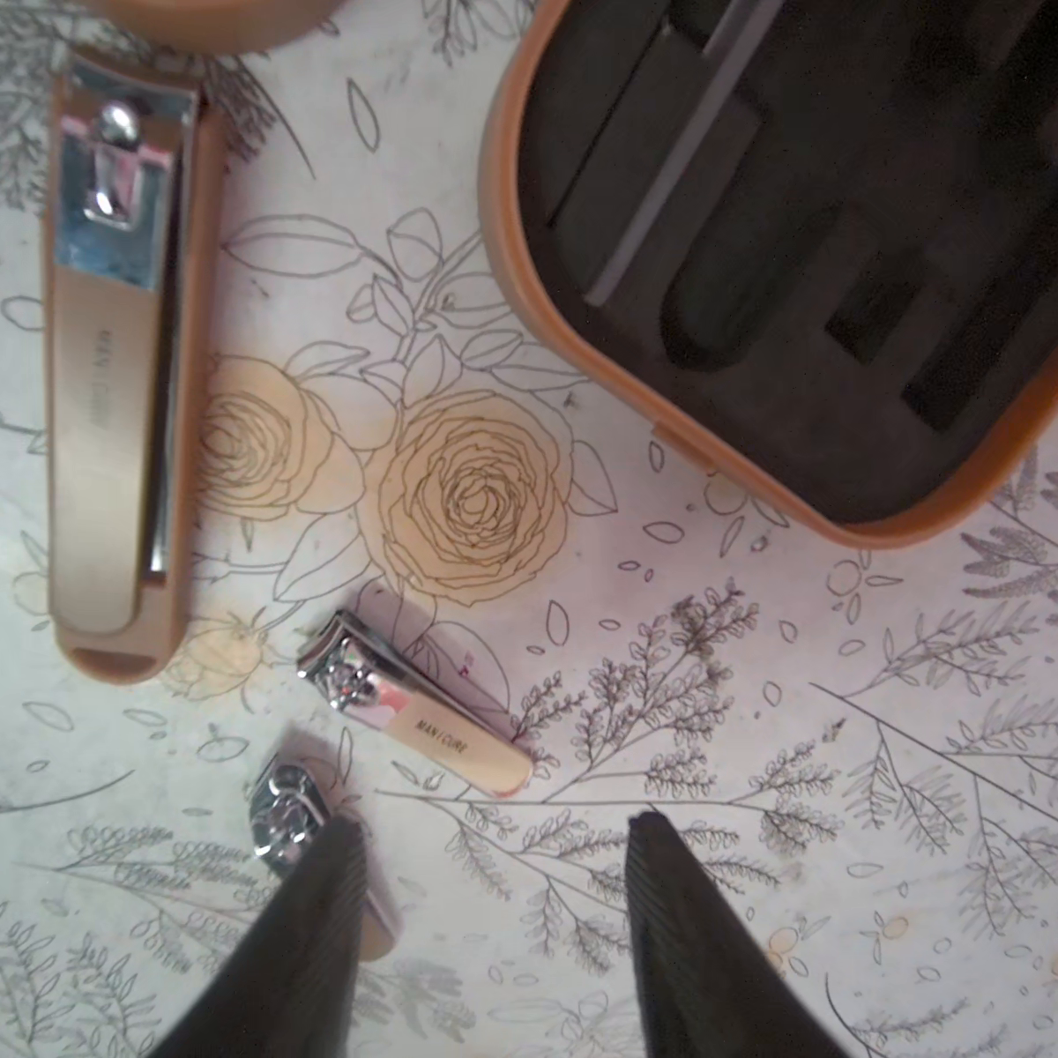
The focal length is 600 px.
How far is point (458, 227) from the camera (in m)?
0.097
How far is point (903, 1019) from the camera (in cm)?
19.5
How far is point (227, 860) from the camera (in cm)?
13.0
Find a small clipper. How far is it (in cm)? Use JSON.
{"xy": [415, 724], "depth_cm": 11.5}
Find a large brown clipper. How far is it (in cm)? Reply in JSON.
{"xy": [118, 367], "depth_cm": 8.3}
